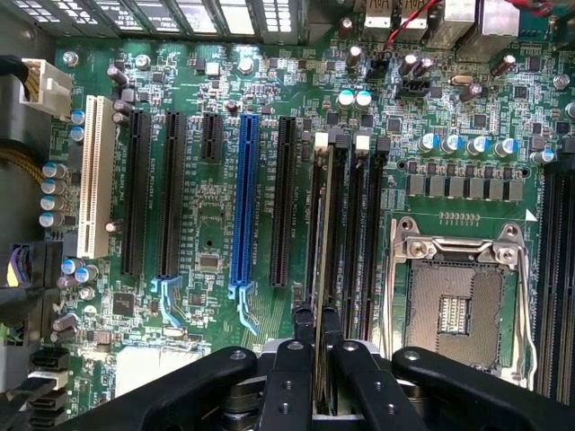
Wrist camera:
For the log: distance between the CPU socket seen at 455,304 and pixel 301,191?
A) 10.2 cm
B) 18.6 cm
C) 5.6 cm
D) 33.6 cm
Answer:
A
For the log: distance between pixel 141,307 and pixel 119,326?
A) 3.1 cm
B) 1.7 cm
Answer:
B
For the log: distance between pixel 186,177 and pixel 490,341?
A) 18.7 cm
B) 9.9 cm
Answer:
A
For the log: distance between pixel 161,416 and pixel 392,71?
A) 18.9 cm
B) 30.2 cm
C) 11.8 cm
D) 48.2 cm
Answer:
A
